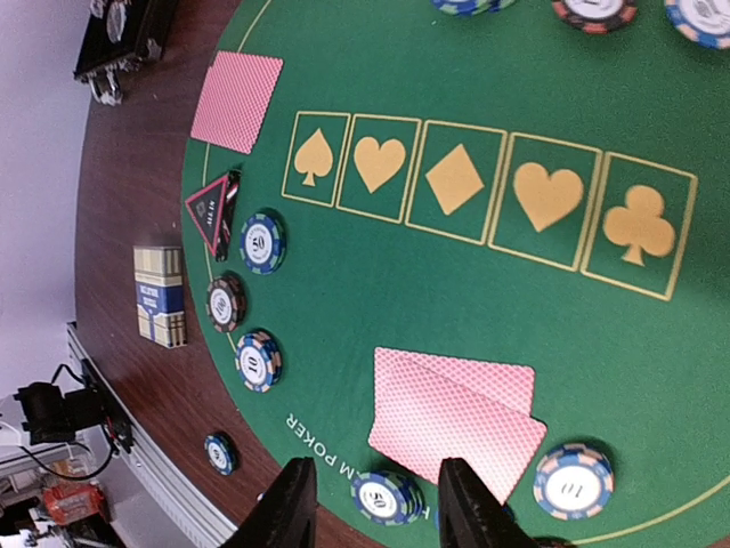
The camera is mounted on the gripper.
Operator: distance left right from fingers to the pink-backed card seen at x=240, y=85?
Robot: Maybe 10.1 centimeters left.
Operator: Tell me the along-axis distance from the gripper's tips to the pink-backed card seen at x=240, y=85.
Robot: Around 23.0 centimeters to go.
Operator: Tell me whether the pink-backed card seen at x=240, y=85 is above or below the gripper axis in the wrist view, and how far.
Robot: Should be 11.2 centimeters up.
